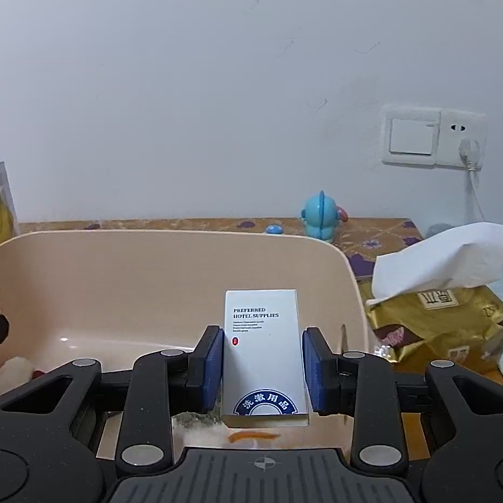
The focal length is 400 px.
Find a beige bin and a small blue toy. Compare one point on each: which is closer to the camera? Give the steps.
Beige bin: pixel (113, 297), depth ≈ 34.7 cm
Small blue toy: pixel (320, 214), depth ≈ 51.7 cm
Depths: 34.7 < 51.7
Answer: beige bin
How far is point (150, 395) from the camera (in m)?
0.076
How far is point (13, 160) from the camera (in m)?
0.590
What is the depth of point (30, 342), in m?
0.334
